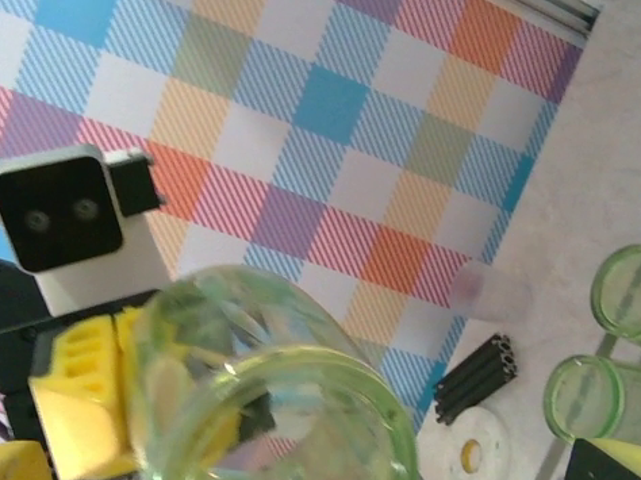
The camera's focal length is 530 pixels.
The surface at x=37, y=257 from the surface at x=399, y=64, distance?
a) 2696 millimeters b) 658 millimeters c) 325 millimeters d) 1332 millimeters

b

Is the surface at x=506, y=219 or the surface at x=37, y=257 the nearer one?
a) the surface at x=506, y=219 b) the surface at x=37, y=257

b

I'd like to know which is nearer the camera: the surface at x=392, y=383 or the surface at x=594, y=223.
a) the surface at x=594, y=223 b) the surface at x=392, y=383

a

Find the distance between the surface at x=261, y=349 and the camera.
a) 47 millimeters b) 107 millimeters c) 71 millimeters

b

